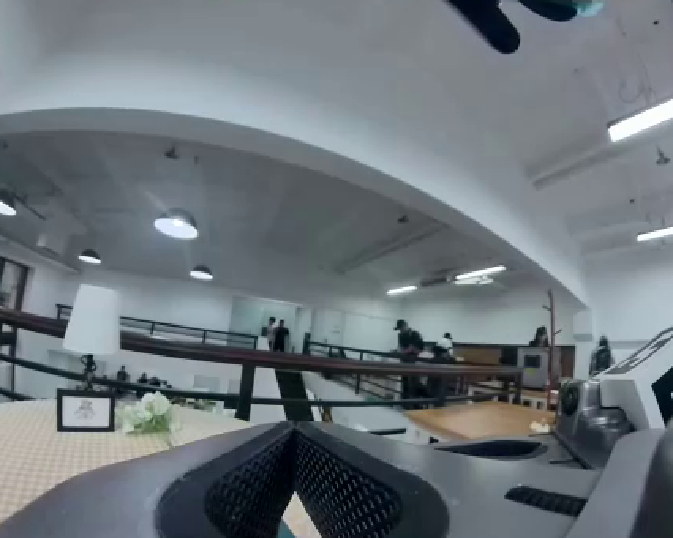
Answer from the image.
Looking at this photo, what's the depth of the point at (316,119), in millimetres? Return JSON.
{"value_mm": 1419}

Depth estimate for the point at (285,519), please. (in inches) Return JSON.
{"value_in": 10.6}

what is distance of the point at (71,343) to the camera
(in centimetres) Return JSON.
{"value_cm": 33.9}

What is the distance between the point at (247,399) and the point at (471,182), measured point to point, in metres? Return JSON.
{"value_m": 2.436}

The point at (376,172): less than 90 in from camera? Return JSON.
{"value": true}

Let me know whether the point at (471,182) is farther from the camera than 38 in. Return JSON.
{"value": true}

